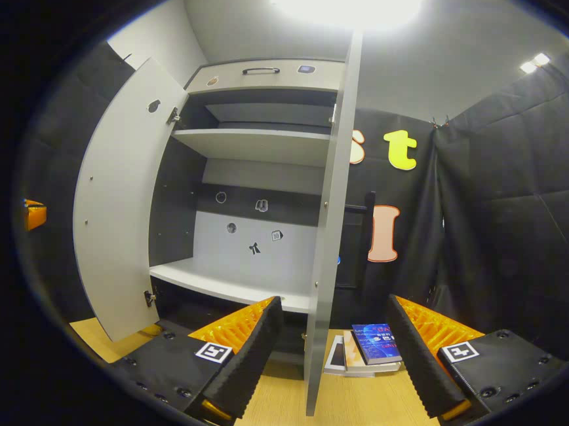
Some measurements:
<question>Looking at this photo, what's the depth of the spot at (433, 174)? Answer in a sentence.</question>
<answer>The camera is 88.7 cm from the spot at (433, 174).</answer>
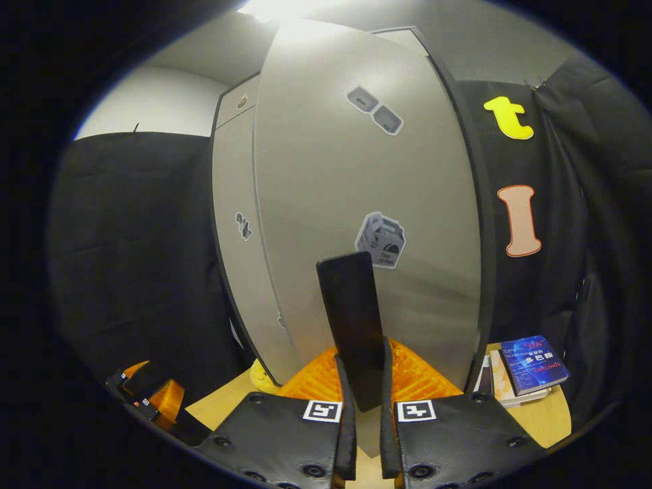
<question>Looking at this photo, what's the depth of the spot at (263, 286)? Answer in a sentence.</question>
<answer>The camera is 41.4 cm from the spot at (263, 286).</answer>
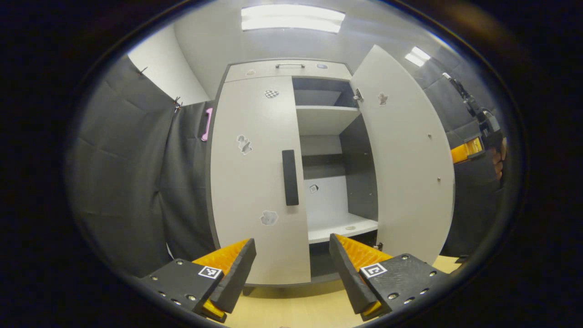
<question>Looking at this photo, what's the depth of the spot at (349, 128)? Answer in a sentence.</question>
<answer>The camera is 58.8 cm from the spot at (349, 128).</answer>
